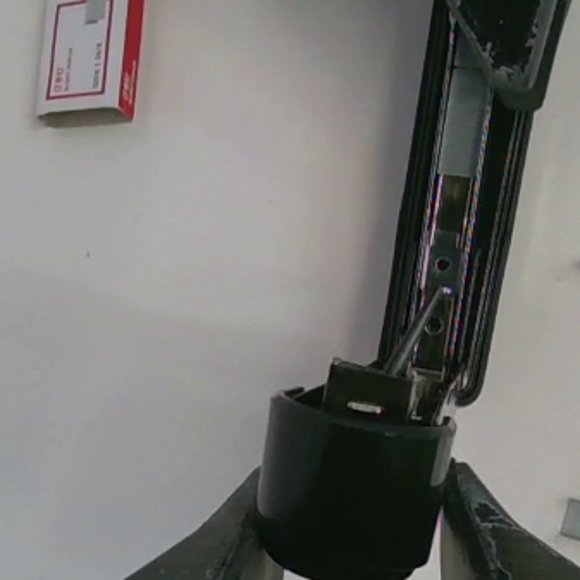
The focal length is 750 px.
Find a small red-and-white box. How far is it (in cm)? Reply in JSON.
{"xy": [83, 78], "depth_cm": 29.4}
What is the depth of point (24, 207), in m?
0.307
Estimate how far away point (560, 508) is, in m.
0.249
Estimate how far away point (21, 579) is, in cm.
28.6
